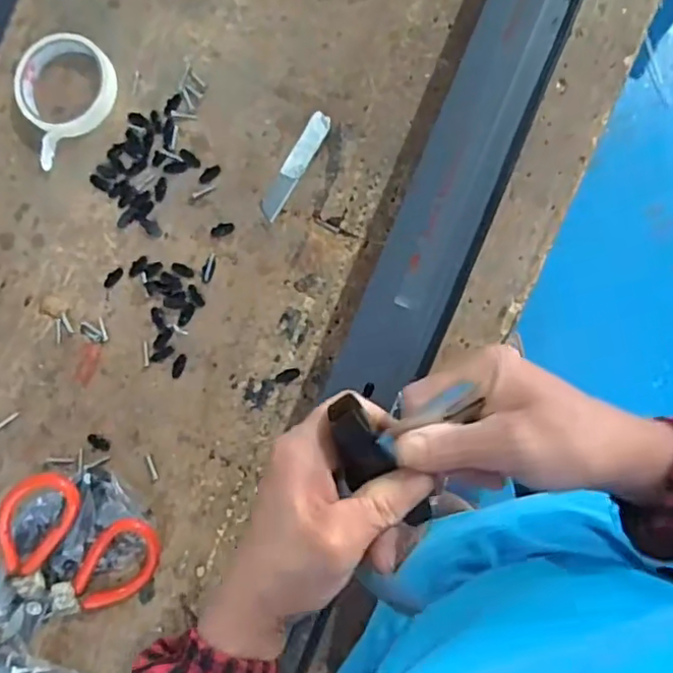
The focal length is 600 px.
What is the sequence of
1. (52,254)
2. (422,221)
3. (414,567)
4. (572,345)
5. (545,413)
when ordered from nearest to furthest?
1. (545,413)
2. (414,567)
3. (422,221)
4. (52,254)
5. (572,345)

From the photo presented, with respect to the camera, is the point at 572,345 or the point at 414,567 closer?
the point at 414,567

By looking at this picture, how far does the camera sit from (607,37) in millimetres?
512

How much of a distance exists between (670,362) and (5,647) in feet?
4.982

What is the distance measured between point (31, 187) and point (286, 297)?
10.68 inches

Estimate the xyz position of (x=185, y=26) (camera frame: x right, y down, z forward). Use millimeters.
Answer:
(-141, -288, 557)

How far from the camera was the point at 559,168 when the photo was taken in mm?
507

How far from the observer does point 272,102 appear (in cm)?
54.1

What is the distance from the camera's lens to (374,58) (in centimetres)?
53.5

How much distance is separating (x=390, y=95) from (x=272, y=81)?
0.353ft

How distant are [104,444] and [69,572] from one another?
0.112m

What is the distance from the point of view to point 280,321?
20.90 inches

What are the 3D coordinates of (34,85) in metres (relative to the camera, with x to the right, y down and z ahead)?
(-0.284, -0.235, 0.561)

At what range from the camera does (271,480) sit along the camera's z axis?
0.303 m

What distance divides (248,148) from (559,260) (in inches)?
51.21

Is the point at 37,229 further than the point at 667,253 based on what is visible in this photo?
No

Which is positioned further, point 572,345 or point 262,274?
point 572,345

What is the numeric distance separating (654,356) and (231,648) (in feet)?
4.997

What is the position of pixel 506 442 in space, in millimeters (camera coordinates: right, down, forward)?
(82, 51, 286)

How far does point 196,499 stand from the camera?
0.531m

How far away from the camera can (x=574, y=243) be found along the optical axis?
1.596 m

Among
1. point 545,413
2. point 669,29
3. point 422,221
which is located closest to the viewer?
point 545,413

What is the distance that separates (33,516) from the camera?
1.708 feet
